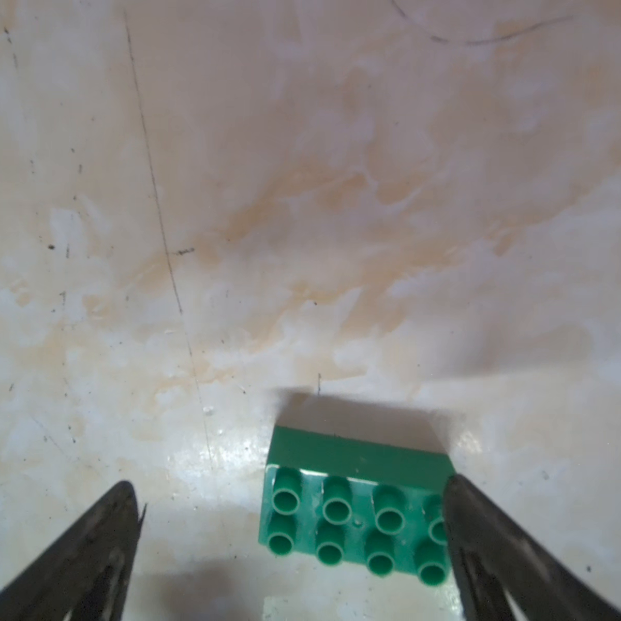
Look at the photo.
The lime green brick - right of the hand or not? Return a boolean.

True

